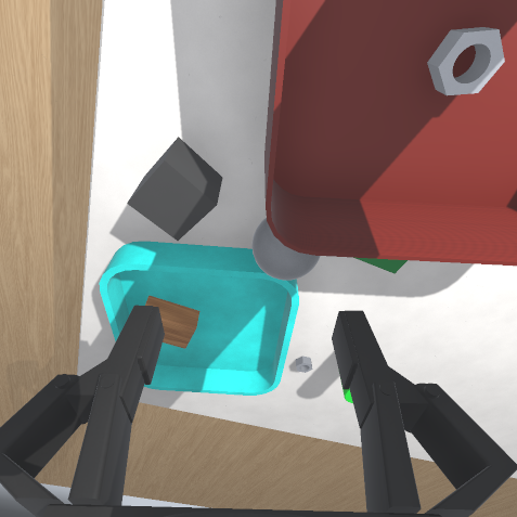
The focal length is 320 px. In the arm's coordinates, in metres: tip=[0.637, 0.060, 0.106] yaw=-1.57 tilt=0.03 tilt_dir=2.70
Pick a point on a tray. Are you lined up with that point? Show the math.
Tray: pixel (224, 317)
Where the gripper would land: (253, 175)
Error right in the image ≈ -0.027 m
Error up in the image ≈ -0.167 m
Image right, in the arm's axes = (cos(yaw), sin(yaw)) = (cos(-1.57), sin(-1.57)) = (0.001, -1.000)
Image up, in the arm's axes = (-sin(yaw), cos(yaw)) = (1.000, 0.001)
Move = error right × image right + error up × image up = -0.027 × (0.001, -1.000) + (-0.167) × (1.000, 0.001) = (-0.167, 0.027) m
Goal = tip + move = (0.637, 0.060) + (-0.167, 0.027) = (0.470, 0.087) m
Length of the move = √((-0.167)² + 0.027²) = 0.169 m
Lined up (within 0.02 m)? 0.169 ≥ 0.02, so no
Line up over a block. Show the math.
Block: pixel (176, 321)
Where the gripper would land: (253, 175)
Error right in the image ≈ -0.075 m
Error up in the image ≈ -0.149 m
Image right, in the arm's axes = (cos(yaw), sin(yaw)) = (cos(-1.57), sin(-1.57)) = (0.001, -1.000)
Image up, in the arm's axes = (-sin(yaw), cos(yaw)) = (1.000, 0.001)
Move = error right × image right + error up × image up = -0.075 × (0.001, -1.000) + (-0.149) × (1.000, 0.001) = (-0.149, 0.075) m
Goal = tip + move = (0.637, 0.060) + (-0.149, 0.075) = (0.488, 0.135) m
Length of the move = √((-0.149)² + 0.075²) = 0.167 m
Already lined up (within 0.02 m)? 0.167 ≥ 0.02, so no
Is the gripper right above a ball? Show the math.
Ball: pixel (280, 256)
Where the gripper would land: (253, 175)
Error right in the image ≈ 0.022 m
Error up in the image ≈ -0.038 m
Image right, in the arm's axes = (cos(yaw), sin(yaw)) = (cos(-1.57), sin(-1.57)) = (0.001, -1.000)
Image up, in the arm's axes = (-sin(yaw), cos(yaw)) = (1.000, 0.001)
Move = error right × image right + error up × image up = 0.022 × (0.001, -1.000) + (-0.038) × (1.000, 0.001) = (-0.038, -0.022) m
Goal = tip + move = (0.637, 0.060) + (-0.038, -0.022) = (0.599, 0.038) m
Length of the move = √((-0.038)² + (-0.022)²) = 0.044 m
Lined up (within 0.02 m)? 0.044 ≥ 0.02, so no
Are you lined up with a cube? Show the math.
Cube: pixel (177, 191)
Where the gripper would land: (253, 175)
Error right in the image ≈ -0.051 m
Error up in the image ≈ 0.008 m (measured parallel to the ground, though from here the point appears below the landing spot)
Image right, in the arm's axes = (cos(yaw), sin(yaw)) = (cos(-1.57), sin(-1.57)) = (0.001, -1.000)
Image up, in the arm's axes = (-sin(yaw), cos(yaw)) = (1.000, 0.001)
Move = error right × image right + error up × image up = -0.051 × (0.001, -1.000) + 0.008 × (1.000, 0.001) = (0.008, 0.051) m
Goal = tip + move = (0.637, 0.060) + (0.008, 0.051) = (0.645, 0.111) m
Length of the move = √(0.008² + 0.051²) = 0.052 m
Lined up (within 0.02 m)? 0.052 ≥ 0.02, so no
